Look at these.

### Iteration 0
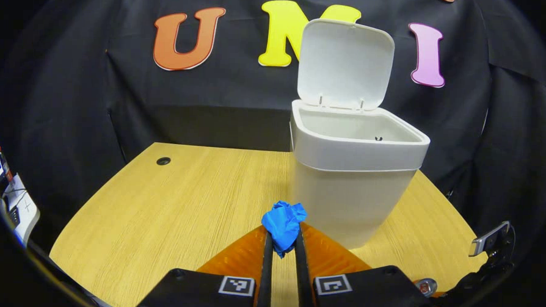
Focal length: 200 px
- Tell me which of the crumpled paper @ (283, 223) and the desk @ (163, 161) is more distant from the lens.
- The desk
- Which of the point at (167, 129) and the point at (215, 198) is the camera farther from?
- The point at (167, 129)
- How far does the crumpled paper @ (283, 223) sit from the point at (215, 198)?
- About 36.7 cm
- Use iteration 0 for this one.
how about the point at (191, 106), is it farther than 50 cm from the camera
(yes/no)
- Yes

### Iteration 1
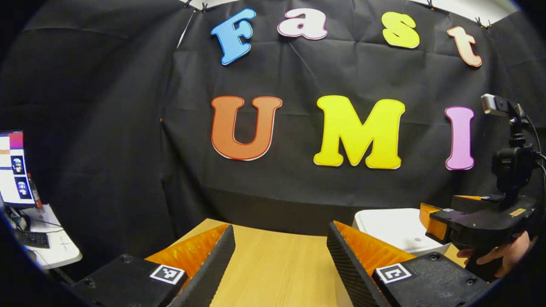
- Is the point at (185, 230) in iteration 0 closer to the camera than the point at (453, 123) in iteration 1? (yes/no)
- Yes
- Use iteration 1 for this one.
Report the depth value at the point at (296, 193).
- About 76.9 cm

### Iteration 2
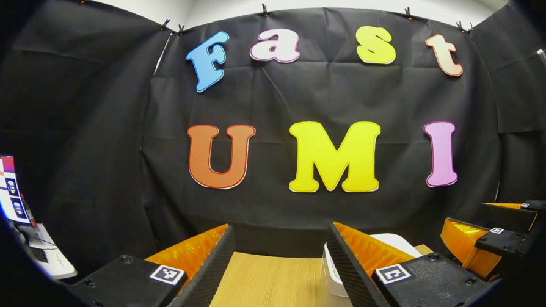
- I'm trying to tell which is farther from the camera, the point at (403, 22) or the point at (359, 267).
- The point at (403, 22)

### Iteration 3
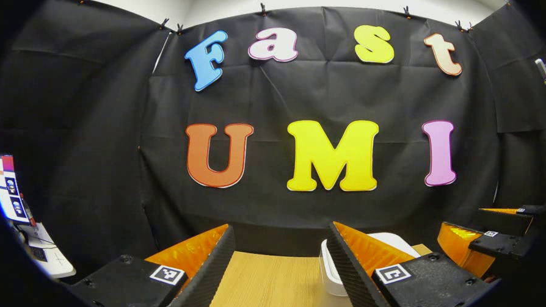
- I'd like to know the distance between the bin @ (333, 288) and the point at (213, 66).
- About 104.6 cm
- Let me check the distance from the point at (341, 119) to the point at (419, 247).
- About 76.9 cm
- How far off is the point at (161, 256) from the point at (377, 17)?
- About 131.8 cm
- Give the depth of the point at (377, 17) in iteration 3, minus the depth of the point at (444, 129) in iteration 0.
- 13.2 cm
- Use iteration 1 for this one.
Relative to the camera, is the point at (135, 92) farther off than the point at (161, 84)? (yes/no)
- No
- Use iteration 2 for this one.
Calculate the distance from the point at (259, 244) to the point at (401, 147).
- About 75.6 cm
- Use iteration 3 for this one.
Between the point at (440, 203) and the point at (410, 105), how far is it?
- About 52.5 cm
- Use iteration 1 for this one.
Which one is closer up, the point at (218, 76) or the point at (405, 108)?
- The point at (405, 108)
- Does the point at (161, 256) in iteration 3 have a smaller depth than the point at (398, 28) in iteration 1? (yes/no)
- Yes
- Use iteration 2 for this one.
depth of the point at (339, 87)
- About 75.4 cm
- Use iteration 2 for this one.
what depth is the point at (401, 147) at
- About 67.1 cm
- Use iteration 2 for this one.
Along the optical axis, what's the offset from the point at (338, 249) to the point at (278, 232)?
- About 63.8 cm
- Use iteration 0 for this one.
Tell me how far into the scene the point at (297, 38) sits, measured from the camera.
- About 56.5 cm
